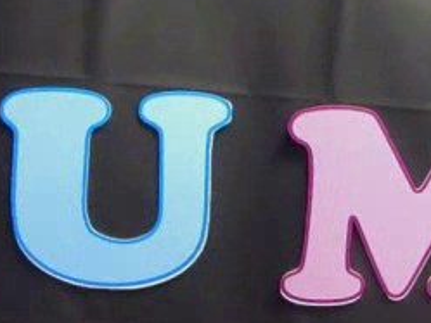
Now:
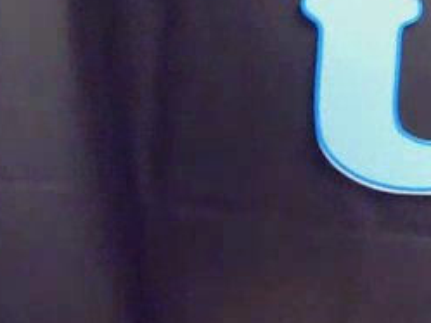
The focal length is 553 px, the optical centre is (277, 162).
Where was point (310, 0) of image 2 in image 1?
[8, 107]
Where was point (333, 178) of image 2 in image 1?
[35, 274]
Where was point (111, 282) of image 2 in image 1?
out of view
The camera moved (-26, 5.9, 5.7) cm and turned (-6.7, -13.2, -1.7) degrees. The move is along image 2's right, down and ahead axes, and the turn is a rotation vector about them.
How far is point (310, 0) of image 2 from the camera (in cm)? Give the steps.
In image 1: (8, 107)
Lens distortion: too large to triangulate
Depth by eye ≈ 75.6 cm
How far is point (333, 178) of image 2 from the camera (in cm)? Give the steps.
In image 1: (35, 274)
Lens distortion: too large to triangulate
Depth by eye ≈ 77.5 cm
